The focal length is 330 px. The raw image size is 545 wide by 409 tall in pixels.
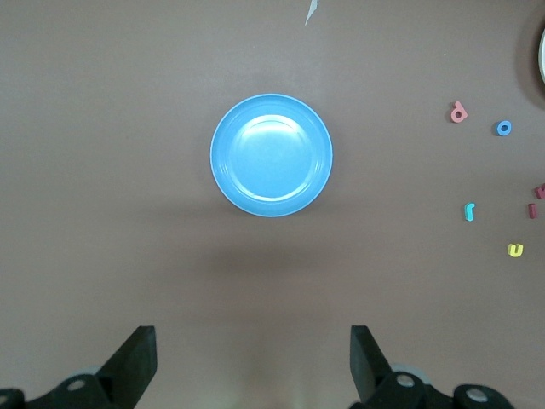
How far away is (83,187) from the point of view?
546 mm

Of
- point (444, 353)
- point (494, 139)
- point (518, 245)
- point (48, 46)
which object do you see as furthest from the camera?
point (444, 353)

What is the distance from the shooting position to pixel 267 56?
520 millimetres

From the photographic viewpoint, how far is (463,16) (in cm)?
52.3

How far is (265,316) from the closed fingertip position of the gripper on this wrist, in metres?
0.47

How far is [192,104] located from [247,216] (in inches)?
8.05

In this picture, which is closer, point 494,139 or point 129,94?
point 129,94

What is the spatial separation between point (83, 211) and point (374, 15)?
1.878ft

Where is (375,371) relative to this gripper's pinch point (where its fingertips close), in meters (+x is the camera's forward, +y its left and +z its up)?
(-0.049, -0.046, 0.005)

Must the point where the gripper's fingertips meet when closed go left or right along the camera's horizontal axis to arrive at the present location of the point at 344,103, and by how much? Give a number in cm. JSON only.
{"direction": "right", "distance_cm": 12.4}

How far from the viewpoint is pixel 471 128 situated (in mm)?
563

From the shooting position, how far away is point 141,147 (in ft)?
1.76

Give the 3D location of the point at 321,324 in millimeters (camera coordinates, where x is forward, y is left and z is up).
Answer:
(621, -87, -219)

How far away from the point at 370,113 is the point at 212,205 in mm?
308

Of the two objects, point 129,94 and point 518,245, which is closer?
point 129,94

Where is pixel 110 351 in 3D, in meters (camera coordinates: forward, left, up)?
(0.608, 0.307, -0.266)

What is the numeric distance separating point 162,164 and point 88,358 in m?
0.39

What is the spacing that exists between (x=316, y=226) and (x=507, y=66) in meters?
0.41

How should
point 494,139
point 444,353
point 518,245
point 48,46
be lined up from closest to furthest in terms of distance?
point 48,46
point 494,139
point 518,245
point 444,353

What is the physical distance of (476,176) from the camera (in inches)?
22.89

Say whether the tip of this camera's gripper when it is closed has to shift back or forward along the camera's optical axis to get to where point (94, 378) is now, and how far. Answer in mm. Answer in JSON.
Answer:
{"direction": "back", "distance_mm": 59}

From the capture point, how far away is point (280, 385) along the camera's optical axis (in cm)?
64.4

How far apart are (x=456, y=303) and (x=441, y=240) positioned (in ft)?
0.44

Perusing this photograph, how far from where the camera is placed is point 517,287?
632 millimetres

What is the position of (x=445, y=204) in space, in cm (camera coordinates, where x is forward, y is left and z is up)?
(58.9, -30.6, 0.6)

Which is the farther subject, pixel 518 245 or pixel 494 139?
pixel 518 245

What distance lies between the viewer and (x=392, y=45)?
0.53 m
